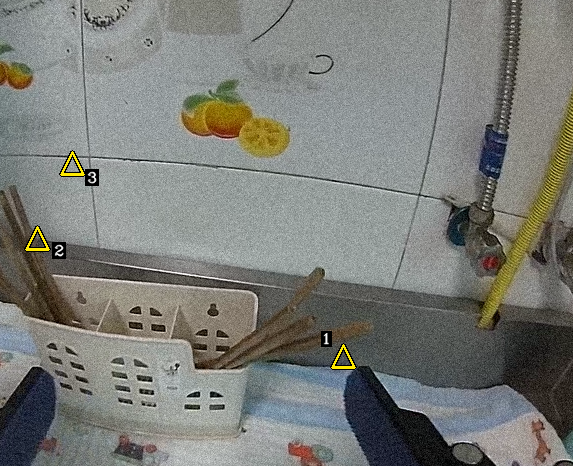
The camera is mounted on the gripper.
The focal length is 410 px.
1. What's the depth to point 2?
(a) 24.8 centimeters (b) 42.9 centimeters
(b)
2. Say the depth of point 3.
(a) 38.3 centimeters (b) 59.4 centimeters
(a)
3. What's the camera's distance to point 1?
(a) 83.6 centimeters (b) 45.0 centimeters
(b)
